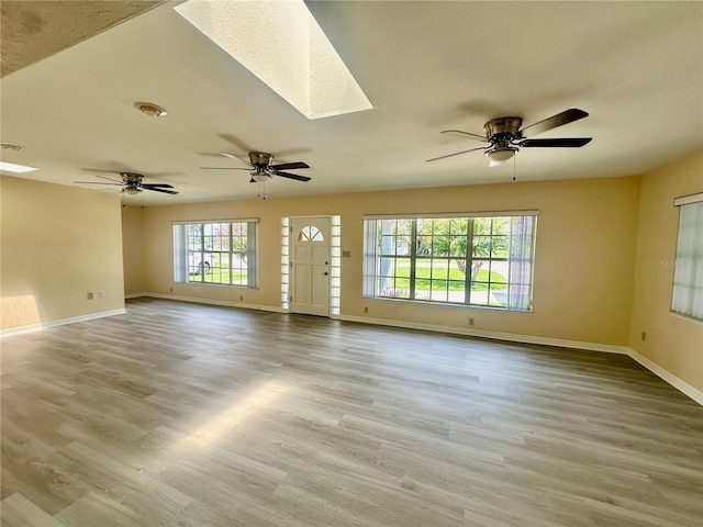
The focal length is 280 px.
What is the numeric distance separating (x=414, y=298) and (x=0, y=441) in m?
4.83

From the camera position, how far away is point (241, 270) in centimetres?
659

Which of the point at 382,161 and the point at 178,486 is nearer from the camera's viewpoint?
the point at 178,486

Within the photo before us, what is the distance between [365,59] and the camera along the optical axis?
58.7 inches

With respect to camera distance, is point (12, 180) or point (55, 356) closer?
point (55, 356)

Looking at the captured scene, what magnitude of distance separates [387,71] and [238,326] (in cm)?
454

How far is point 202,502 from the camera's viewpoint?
154cm

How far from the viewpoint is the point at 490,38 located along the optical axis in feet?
4.34

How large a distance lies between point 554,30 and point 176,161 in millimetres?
3749

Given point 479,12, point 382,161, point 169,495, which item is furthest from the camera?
point 382,161

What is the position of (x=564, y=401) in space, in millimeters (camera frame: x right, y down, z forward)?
(2017, 1308, 2629)

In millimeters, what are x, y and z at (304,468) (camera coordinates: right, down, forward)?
(-302, 1327, 1794)

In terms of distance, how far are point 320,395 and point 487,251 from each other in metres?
3.50

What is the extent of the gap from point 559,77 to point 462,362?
2.98 metres

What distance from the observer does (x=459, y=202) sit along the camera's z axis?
4633mm

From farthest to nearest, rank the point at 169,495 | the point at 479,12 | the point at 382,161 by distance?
the point at 382,161, the point at 169,495, the point at 479,12

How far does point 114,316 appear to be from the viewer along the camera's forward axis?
5.45 metres

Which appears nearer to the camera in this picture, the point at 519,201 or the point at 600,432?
the point at 600,432

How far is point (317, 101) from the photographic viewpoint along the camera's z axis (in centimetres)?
213

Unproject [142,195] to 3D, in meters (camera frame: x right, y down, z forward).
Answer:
(-4.42, -1.43, 5.85)

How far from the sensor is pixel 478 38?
1.33 metres

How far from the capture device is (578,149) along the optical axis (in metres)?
2.82

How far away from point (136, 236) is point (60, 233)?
105 inches
